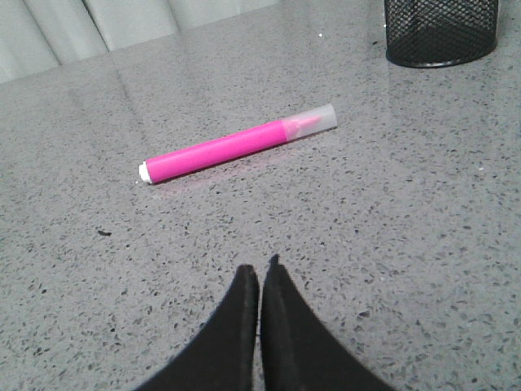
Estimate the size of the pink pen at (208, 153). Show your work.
True size ≈ 13.2 cm
Endpoints: (140, 174), (334, 115)
Size in pixels = √((334 − 140)² + (174 − 115)²) = 203 px
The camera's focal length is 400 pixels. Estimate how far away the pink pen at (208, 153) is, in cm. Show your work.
Distance from the camera = focal length × true size ÷ size in pixels = 400 × 13.2 ÷ 203 = 26.0 cm
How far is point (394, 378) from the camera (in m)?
0.132
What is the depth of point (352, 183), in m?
0.216
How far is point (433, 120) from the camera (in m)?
0.246
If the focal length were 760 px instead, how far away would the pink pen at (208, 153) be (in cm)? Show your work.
Distance from the camera = focal length × true size ÷ size in pixels = 760 × 13.2 ÷ 203 = 49.4 cm
